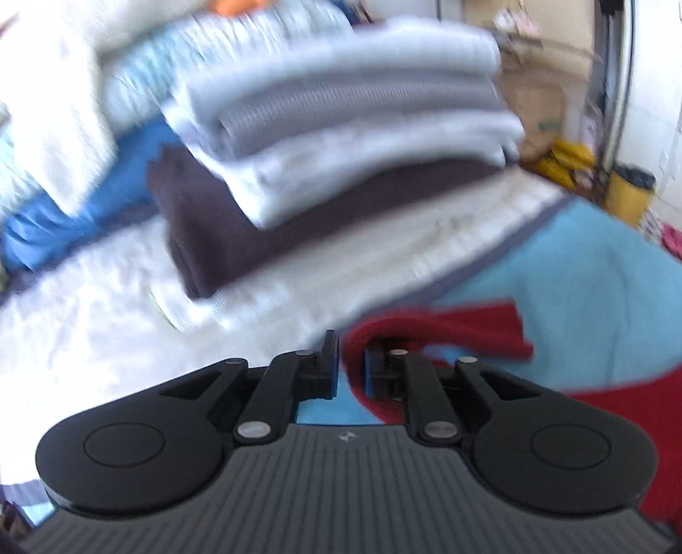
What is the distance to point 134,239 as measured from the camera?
1.234 ft

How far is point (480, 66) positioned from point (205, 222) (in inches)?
9.92

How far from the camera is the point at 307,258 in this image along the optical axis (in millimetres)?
241

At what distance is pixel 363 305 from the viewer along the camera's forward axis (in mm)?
254

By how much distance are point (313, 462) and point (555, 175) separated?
170.4 centimetres

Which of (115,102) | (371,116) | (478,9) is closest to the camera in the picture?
(371,116)

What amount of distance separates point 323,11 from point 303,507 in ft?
2.061

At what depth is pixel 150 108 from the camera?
0.351 m

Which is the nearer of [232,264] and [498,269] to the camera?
[232,264]

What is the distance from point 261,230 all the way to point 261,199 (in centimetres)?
2.7

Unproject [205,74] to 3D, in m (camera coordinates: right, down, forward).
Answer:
(-0.084, -0.110, 0.143)

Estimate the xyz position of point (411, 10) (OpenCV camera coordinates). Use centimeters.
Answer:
(31.8, -132.8, 121.7)

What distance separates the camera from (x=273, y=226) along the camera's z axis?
19.4cm

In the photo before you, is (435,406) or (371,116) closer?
(435,406)

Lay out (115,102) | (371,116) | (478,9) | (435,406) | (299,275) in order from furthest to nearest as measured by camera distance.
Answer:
(478,9) > (115,102) > (299,275) > (371,116) > (435,406)

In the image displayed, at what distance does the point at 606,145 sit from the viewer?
3.622 ft

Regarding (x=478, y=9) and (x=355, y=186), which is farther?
(x=478, y=9)

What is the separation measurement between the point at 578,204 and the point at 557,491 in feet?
1.501

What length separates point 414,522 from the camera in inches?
1.41

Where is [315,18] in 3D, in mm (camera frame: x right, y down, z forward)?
(-59, -421, 411)

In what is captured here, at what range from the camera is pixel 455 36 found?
0.194 m

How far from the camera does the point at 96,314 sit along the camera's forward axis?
271 millimetres

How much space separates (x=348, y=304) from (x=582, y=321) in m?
0.211
